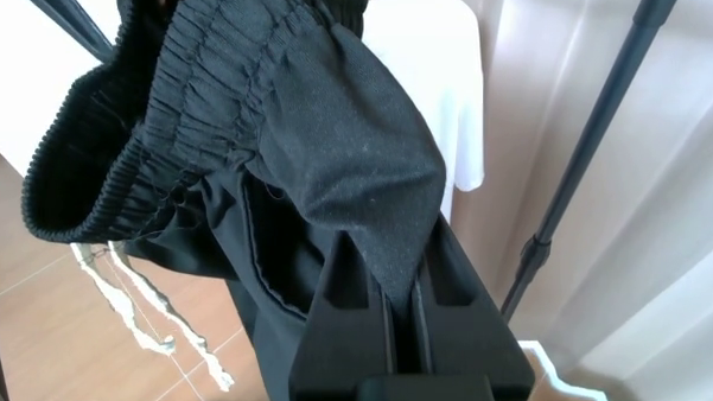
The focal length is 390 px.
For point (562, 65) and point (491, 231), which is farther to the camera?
point (491, 231)

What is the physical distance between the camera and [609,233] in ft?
2.558

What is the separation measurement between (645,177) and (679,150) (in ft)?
0.257

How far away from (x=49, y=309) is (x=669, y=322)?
1.828m

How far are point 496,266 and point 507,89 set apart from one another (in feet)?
1.996

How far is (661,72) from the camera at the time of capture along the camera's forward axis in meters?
0.553

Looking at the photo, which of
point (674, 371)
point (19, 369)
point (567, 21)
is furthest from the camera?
point (19, 369)

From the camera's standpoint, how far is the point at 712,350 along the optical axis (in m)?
0.745

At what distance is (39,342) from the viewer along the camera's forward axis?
1237 millimetres

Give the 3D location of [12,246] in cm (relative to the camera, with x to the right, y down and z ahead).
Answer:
(-139.1, 18.5, 152.0)

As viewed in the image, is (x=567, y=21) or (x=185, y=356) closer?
(x=567, y=21)

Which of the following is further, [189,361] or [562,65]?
[189,361]

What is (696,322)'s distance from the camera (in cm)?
74.0

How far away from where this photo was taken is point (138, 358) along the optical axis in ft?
3.935

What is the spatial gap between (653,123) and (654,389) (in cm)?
71.8

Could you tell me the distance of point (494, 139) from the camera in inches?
34.52

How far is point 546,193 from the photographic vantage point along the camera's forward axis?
2.814 feet

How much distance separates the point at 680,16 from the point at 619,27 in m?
0.073

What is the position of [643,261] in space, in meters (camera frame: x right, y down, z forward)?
(0.578, 0.123, 0.753)

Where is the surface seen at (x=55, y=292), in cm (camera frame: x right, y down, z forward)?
(-109.4, 33.4, 136.5)

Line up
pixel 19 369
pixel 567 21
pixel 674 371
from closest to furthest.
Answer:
pixel 567 21 → pixel 674 371 → pixel 19 369

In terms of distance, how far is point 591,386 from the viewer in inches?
43.22

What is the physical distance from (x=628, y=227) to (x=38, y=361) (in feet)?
5.505
